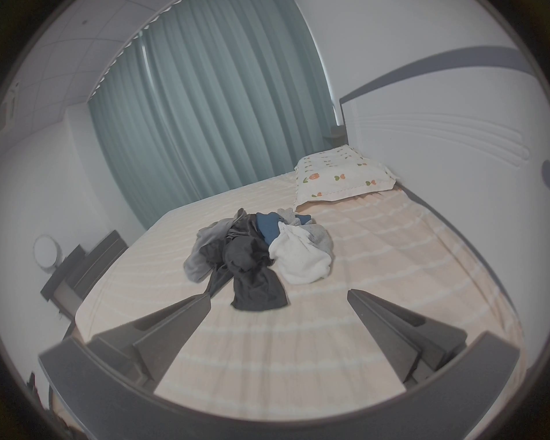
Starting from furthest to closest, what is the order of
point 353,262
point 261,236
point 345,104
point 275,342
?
point 345,104 > point 261,236 > point 353,262 > point 275,342

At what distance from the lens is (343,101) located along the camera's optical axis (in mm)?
782

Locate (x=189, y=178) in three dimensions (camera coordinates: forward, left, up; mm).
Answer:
(1606, 1017, 495)

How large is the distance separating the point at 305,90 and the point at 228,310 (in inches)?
63.61

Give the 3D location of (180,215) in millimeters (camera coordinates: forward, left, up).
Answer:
(1202, 850, 43)

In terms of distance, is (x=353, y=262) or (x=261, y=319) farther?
(x=353, y=262)

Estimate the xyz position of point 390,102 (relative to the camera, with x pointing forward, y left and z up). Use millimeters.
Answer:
(363, -419, 425)

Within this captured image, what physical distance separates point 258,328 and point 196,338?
165 millimetres

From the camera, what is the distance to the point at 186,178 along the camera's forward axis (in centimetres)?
161.3

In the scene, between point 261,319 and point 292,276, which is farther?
point 292,276

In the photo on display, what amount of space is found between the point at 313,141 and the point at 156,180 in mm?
2031

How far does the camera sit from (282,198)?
76.7 cm

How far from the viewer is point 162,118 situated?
1225 mm

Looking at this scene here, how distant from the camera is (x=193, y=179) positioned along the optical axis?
1615 mm

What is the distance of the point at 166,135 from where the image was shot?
133.8 centimetres

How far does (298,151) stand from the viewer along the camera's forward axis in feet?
4.564

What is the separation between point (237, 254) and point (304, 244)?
0.179 meters

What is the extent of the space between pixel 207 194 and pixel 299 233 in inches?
64.75

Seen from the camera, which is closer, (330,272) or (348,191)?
(330,272)

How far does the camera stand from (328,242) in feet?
1.268

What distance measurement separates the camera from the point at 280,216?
1.560 feet

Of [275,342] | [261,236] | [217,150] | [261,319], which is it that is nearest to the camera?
[275,342]

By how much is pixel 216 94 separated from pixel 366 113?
1324 millimetres
